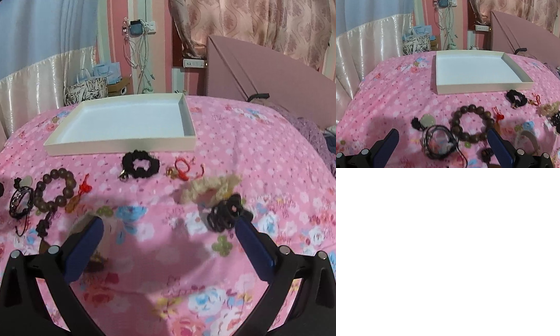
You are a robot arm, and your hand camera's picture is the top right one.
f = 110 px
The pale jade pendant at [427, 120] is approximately 0.033 meters in width.
